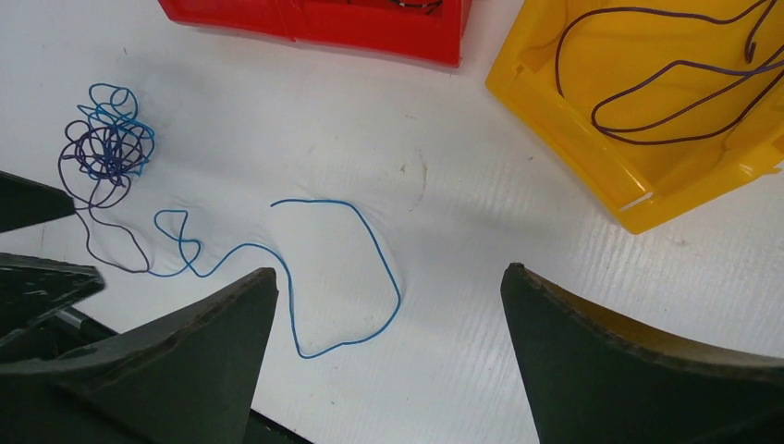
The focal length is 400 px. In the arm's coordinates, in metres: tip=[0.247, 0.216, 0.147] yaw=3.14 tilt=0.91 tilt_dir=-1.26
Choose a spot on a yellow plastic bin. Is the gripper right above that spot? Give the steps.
Yellow plastic bin: pixel (690, 175)
Where the gripper would land: (459, 241)
Gap right in the picture ≈ 0.120 m
Gap up in the picture ≈ 0.038 m
Picture right, in the arm's axes = (cos(yaw), sin(yaw)) = (cos(3.14), sin(3.14)) = (-1.000, 0.002)
Picture up, in the arm's axes = (-sin(yaw), cos(yaw)) = (-0.002, -1.000)
Move = gap right × picture right + gap up × picture up = 0.120 × (-1.000, 0.002) + 0.038 × (-0.002, -1.000) = (-0.120, -0.038) m
New position = tip + move = (0.247, 0.216) + (-0.120, -0.038) = (0.127, 0.178) m
Distance to move = √((-0.120)² + (-0.038)²) = 0.126 m
Lined up (within 0.02 m)? 0.126 ≥ 0.02, so no
